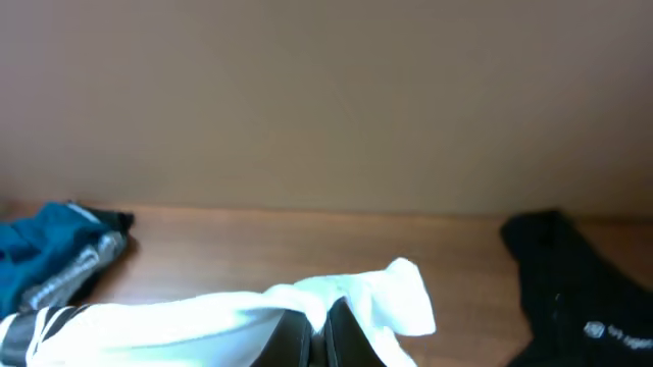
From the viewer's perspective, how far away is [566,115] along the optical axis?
1.634 ft

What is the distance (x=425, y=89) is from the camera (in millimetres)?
495

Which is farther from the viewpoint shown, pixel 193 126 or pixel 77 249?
pixel 77 249

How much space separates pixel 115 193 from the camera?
824mm

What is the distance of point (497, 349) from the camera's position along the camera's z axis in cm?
53.0

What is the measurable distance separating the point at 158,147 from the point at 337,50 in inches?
16.79

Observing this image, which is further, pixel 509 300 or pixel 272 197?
pixel 272 197

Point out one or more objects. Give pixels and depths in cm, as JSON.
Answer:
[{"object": "black garment", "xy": [576, 296], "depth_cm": 55.2}]

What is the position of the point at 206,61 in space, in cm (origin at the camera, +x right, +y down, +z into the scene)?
(-18.0, -18.6, 50.8)

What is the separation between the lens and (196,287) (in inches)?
26.33

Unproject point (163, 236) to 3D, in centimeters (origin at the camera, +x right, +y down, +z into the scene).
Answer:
(-37.4, 12.6, 77.2)

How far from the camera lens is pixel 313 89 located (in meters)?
0.521

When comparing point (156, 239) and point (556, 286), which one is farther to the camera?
point (156, 239)

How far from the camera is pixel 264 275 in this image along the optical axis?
0.670 metres

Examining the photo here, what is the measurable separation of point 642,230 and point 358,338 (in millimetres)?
838

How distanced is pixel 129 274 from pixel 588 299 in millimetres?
877

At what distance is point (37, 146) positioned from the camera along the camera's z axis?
0.723 meters

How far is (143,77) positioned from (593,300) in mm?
833
